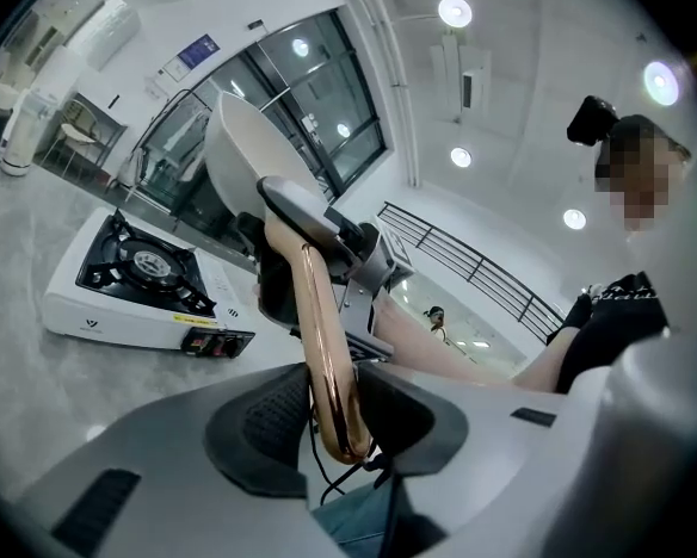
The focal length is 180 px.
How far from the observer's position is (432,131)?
11.569ft

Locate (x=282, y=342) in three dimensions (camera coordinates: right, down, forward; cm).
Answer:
(-20.1, 19.8, 51.4)

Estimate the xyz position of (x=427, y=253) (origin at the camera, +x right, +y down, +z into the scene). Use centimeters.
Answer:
(196.5, -62.6, 426.8)

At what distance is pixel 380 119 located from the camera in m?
3.423

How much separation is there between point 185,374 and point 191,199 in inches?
124.45

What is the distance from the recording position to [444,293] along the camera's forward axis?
4005 millimetres

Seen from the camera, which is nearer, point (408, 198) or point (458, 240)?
point (458, 240)

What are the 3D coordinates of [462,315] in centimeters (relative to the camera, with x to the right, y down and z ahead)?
(284.3, 90.9, 409.9)

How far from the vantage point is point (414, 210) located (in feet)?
15.679

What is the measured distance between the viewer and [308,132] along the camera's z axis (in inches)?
102.88

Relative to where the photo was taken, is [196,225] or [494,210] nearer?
[196,225]

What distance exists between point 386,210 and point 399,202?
0.493m

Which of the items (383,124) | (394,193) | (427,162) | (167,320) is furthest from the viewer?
(394,193)

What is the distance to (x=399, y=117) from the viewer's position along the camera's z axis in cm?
330.5

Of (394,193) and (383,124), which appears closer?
(383,124)

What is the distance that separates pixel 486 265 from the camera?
3.756m

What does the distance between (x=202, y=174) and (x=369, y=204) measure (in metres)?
3.889

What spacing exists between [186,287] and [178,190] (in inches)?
119.14

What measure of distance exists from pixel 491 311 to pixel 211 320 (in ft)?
15.534

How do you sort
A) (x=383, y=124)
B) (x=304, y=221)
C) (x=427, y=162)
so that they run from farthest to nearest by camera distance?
(x=427, y=162), (x=383, y=124), (x=304, y=221)

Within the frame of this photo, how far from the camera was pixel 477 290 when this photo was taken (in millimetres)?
3668

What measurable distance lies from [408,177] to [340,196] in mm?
2464

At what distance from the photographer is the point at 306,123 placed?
2.457 m
